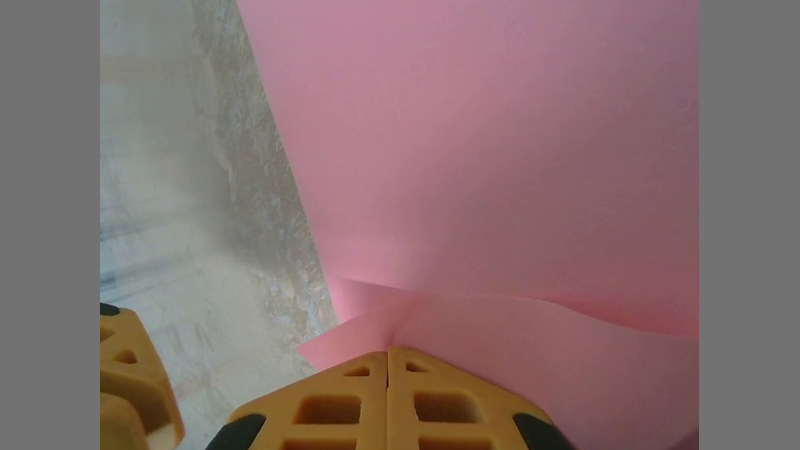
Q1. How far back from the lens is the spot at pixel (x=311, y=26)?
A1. about 8.6cm

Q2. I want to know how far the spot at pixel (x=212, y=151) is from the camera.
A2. about 14.7cm

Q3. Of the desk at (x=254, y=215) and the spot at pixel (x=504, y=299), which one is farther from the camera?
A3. the desk at (x=254, y=215)

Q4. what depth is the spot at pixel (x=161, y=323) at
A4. about 33.6cm

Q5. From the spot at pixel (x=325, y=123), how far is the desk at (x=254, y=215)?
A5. about 5.8cm

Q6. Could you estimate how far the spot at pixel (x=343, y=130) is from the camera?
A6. about 8.7cm

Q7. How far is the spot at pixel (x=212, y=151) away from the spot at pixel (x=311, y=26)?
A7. about 8.1cm

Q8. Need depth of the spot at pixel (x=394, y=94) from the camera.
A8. about 7.4cm

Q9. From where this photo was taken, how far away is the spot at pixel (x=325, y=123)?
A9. about 9.1cm

